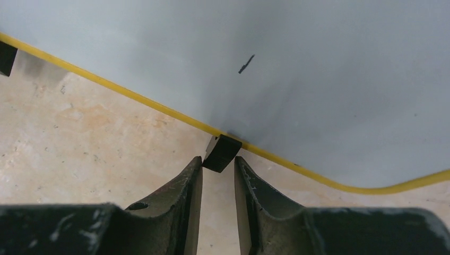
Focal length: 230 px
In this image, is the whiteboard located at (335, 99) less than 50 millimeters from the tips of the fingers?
Nope
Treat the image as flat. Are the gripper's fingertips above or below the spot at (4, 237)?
Above
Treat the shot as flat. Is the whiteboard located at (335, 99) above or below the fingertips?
Above
